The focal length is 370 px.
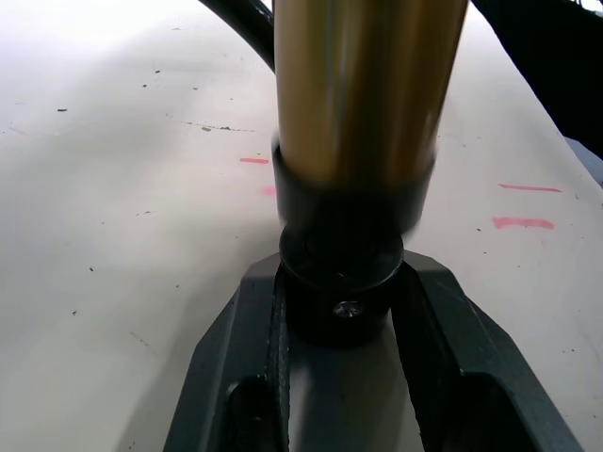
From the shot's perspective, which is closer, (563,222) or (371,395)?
(371,395)

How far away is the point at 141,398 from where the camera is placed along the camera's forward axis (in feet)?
0.270

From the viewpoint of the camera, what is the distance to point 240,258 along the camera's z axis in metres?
0.109

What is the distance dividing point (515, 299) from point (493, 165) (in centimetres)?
6.8

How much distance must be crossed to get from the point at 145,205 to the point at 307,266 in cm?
7.3

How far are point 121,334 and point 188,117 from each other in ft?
0.346

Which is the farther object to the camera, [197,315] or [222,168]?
[222,168]

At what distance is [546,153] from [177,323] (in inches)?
6.40

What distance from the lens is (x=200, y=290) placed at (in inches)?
4.00

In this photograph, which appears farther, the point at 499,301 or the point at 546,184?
the point at 546,184

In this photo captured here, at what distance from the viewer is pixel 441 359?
6.1 cm

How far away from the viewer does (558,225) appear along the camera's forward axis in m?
0.127

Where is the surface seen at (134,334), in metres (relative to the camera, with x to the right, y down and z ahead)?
(-0.042, 0.027, 0.092)

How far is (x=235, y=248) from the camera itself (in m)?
0.112

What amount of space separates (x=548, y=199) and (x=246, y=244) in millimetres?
113

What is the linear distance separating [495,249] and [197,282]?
9.4cm

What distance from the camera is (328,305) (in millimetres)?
76

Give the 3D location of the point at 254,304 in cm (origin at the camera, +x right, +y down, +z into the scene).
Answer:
(-0.9, 1.4, 6.8)

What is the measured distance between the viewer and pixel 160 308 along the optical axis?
97 millimetres

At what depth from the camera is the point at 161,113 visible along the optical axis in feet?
0.549

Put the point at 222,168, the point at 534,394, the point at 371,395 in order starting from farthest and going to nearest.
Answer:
the point at 222,168, the point at 371,395, the point at 534,394

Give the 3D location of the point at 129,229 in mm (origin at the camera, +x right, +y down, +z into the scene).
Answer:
(-55, 1, 116)

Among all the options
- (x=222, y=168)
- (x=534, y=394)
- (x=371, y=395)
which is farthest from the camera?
(x=222, y=168)
